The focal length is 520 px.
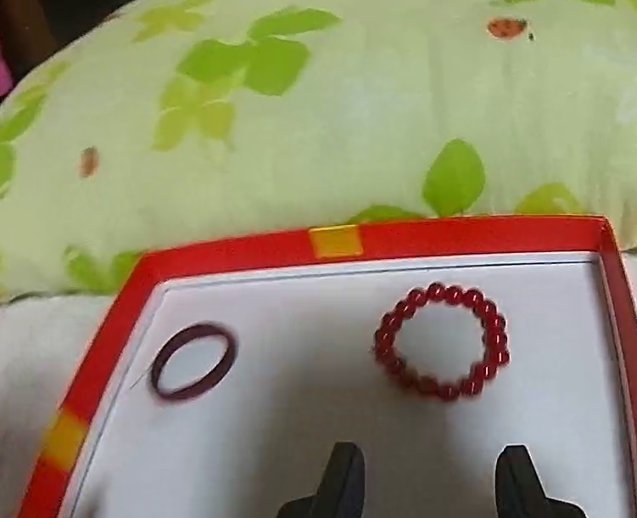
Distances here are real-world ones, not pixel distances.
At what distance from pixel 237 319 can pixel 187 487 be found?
0.312 ft

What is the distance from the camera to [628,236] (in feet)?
0.745

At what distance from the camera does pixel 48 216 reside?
32.6 centimetres

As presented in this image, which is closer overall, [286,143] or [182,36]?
[286,143]

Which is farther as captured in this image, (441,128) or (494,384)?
(441,128)

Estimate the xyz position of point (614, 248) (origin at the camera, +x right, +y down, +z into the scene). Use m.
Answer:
(0.131, -0.007, 0.207)

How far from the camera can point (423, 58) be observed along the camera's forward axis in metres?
0.241

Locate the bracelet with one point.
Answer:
[440,341]

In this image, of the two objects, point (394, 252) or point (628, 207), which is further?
point (394, 252)

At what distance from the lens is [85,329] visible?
33.5 centimetres

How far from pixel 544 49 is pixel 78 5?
2.868 feet

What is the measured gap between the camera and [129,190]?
0.299 m

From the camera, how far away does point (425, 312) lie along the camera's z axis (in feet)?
0.792

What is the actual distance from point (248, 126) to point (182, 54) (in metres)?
0.090

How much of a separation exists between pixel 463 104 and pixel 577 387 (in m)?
0.138

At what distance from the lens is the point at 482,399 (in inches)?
7.93

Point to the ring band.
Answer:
[193, 362]

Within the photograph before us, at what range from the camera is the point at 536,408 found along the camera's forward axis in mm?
191

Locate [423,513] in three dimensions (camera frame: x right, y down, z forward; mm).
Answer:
(37, 94, 175)
